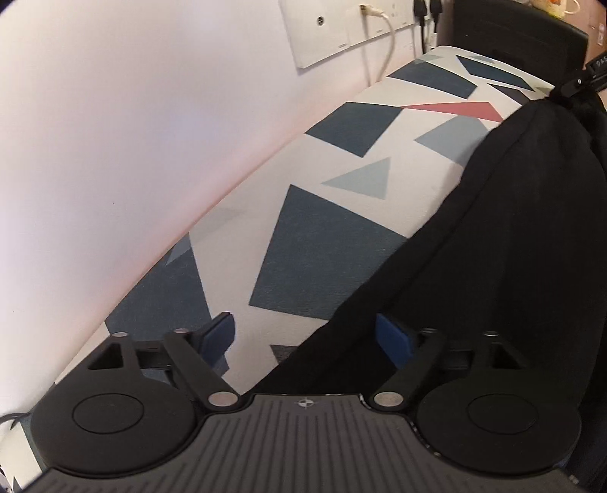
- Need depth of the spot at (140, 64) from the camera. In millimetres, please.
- I'd say 150 millimetres.
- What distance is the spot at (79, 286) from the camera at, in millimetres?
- Roughly 187 millimetres from the viewpoint.
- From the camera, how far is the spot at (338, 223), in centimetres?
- I'd say 25.9 centimetres.
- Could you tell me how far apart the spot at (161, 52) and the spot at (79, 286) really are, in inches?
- My estimate is 8.1 inches.
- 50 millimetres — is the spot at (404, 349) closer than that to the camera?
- no
